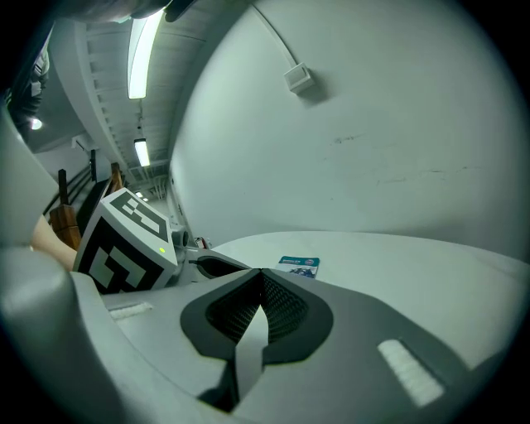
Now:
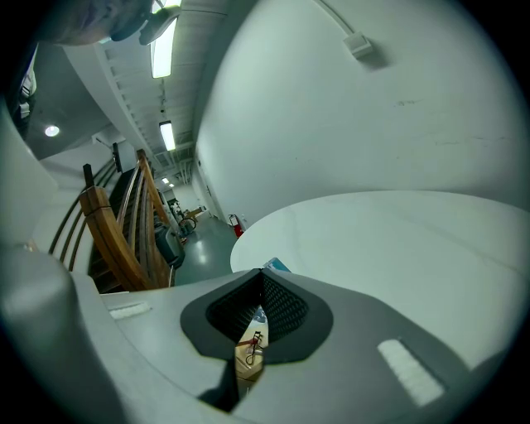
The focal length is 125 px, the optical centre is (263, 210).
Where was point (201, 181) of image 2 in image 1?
[174, 199]
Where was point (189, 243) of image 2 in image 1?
hidden
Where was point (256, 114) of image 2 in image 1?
[214, 146]
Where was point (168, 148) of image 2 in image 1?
[142, 164]
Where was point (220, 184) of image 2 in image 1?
[189, 205]
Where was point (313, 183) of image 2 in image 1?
[259, 217]
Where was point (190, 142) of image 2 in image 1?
[165, 159]
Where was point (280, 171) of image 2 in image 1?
[234, 202]
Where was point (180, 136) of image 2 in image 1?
[156, 153]
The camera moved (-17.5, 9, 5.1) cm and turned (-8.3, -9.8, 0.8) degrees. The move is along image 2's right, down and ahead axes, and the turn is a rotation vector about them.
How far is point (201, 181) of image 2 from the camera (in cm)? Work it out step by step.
Match in image 1: (174, 199)
Lens distortion: too large to triangulate
Depth by eye ≈ 359.3 cm
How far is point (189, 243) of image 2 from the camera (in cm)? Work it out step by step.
Match in image 1: hidden, so can't triangulate
Depth by eye ≈ 270.4 cm
